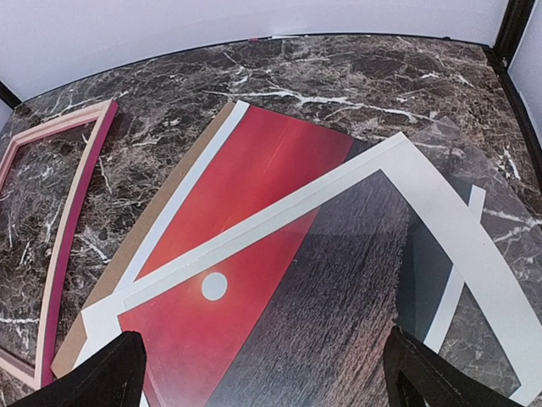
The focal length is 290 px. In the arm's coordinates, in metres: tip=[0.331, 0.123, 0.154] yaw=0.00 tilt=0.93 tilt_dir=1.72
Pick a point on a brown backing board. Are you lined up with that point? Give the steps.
Brown backing board: pixel (70, 348)
Where the gripper would land if it went straight down: (299, 344)
Offset right in the picture ≈ -0.261 m
Offset up in the picture ≈ -0.029 m
Picture right, in the arm's axes = (cos(yaw), sin(yaw)) = (cos(0.00), sin(0.00)) = (1.000, 0.000)
Picture up, in the arm's axes = (-sin(yaw), cos(yaw)) = (0.000, 1.000)
Move = offset right × picture right + offset up × picture up = -0.261 × (1.000, 0.000) + (-0.029) × (0.000, 1.000) = (-0.261, -0.029) m
New position = tip + move = (0.331, 0.123) + (-0.261, -0.029) = (0.070, 0.094) m
Distance to move = √((-0.261)² + (-0.029)²) = 0.263 m
Lined up (within 0.02 m)? 0.263 ≥ 0.02, so no
